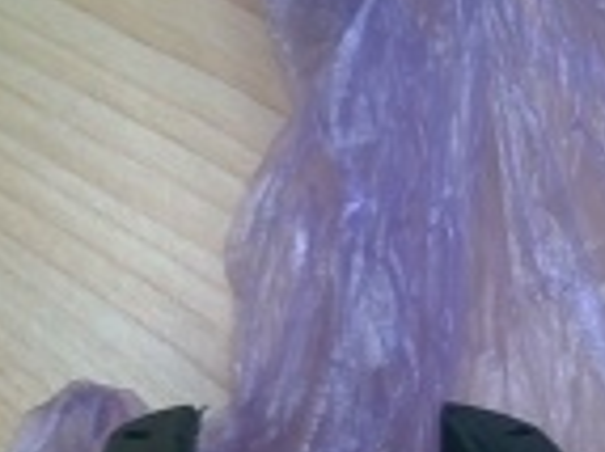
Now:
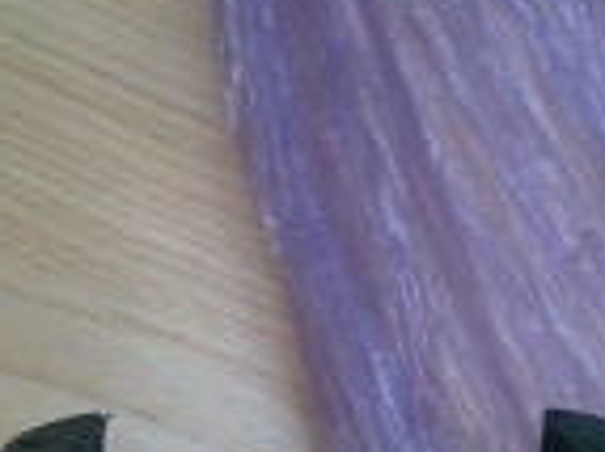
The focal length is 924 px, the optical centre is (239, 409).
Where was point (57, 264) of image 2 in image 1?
out of view
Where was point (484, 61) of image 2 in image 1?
out of view
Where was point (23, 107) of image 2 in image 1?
out of view
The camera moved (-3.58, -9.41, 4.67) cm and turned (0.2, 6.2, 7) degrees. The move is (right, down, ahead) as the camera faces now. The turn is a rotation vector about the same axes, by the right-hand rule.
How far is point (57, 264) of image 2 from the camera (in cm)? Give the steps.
Match in image 1: out of view, so can't triangulate
Depth by eye ≈ 13.2 cm
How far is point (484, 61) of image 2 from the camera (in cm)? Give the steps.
Match in image 1: out of view, so can't triangulate
Depth by eye ≈ 12.9 cm
